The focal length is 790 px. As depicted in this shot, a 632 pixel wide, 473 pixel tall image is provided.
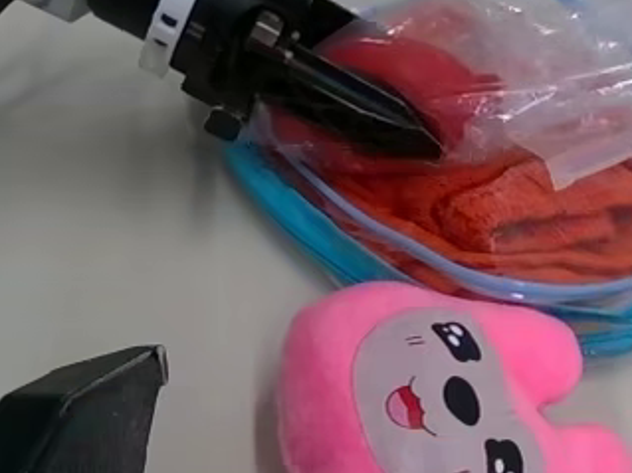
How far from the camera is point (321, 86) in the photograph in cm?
28.5

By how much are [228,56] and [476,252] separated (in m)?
0.11

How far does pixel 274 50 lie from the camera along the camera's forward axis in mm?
280

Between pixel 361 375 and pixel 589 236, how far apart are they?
13.8 centimetres

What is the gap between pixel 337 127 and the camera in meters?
0.30

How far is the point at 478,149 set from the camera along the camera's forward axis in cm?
30.7

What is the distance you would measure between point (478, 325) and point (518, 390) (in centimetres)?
2.3

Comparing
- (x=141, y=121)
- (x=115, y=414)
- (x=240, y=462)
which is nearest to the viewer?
(x=115, y=414)

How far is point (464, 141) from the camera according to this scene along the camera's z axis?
0.31 m

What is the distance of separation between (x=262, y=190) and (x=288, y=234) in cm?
2.1

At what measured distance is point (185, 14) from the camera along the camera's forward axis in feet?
0.90

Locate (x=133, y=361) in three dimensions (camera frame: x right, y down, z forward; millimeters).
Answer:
(-21, 15, 92)

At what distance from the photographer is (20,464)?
6.5 cm

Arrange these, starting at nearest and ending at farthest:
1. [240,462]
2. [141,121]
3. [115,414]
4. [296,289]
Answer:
[115,414]
[240,462]
[296,289]
[141,121]

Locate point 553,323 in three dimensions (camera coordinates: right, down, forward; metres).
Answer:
(0.076, 0.028, 0.246)

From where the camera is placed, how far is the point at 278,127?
31.2 centimetres

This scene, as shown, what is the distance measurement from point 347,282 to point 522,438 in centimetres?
10.9

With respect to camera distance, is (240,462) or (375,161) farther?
(375,161)

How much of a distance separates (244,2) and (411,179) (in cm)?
9.1

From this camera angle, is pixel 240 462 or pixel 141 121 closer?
pixel 240 462

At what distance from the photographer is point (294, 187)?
31.6cm

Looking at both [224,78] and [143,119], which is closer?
[224,78]

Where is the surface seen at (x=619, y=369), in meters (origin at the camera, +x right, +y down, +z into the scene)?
(0.111, 0.049, 0.278)
